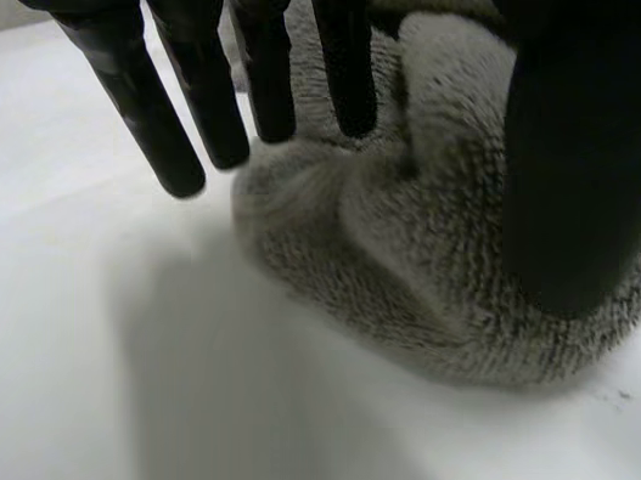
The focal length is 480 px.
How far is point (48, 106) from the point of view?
35.0 cm

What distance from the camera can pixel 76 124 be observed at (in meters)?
0.321

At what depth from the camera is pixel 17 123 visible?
1.086 feet

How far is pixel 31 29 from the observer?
611 mm

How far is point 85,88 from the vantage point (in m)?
0.372

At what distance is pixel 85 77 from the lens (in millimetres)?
394

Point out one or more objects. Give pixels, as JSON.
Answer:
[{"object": "grey towel", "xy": [444, 254]}]

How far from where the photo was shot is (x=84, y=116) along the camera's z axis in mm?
329
